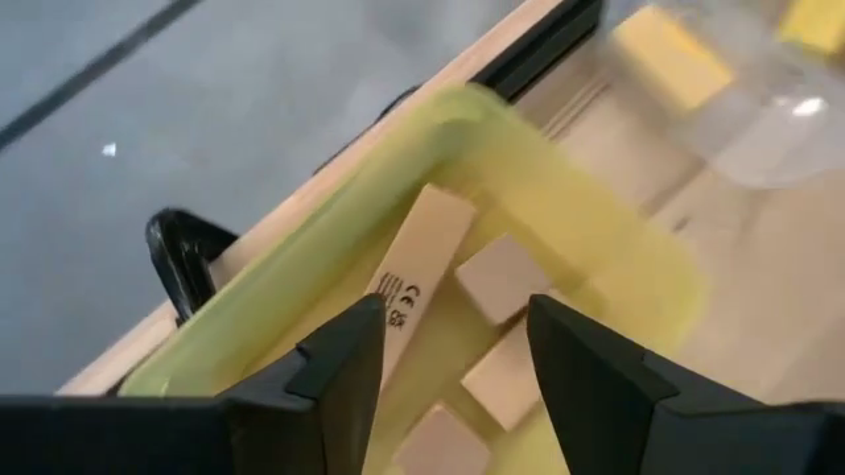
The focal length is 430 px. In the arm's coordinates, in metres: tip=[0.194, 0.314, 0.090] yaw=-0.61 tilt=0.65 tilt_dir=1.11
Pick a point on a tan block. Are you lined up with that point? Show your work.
Tan block: at (499, 276)
Spot straight below the gripper: (471, 341)
Offset right in the picture ≈ 0.014 m
Offset up in the picture ≈ 0.026 m
Picture right, in the arm's axes = (cos(yaw), sin(yaw)) = (cos(-0.61), sin(-0.61)) = (0.820, -0.573)
Picture up, in the arm's axes = (-sin(yaw), cos(yaw)) = (0.573, 0.820)
Move = offset right × picture right + offset up × picture up = 0.014 × (0.820, -0.573) + 0.026 × (0.573, 0.820) = (0.026, 0.013) m
Goal = tip + move = (0.194, 0.314) + (0.026, 0.013) = (0.220, 0.327) m
Distance to move = √(0.026² + 0.013²) = 0.029 m
Lined up (within 0.02 m)? 0.029 ≥ 0.02, so no
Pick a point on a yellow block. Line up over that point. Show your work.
Yellow block: at (681, 71)
Spot straight below the gripper: (471, 341)
Offset right in the picture ≈ 0.109 m
Offset up in the picture ≈ 0.129 m
Picture right, in the arm's axes = (cos(yaw), sin(yaw)) = (cos(-0.61), sin(-0.61)) = (0.820, -0.573)
Picture up, in the arm's axes = (-sin(yaw), cos(yaw)) = (0.573, 0.820)
Move = offset right × picture right + offset up × picture up = 0.109 × (0.820, -0.573) + 0.129 × (0.573, 0.820) = (0.163, 0.043) m
Goal = tip + move = (0.194, 0.314) + (0.163, 0.043) = (0.357, 0.357) m
Distance to move = √(0.163² + 0.043²) = 0.169 m
Lined up before moving (within 0.02 m)? 0.169 ≥ 0.02, so no
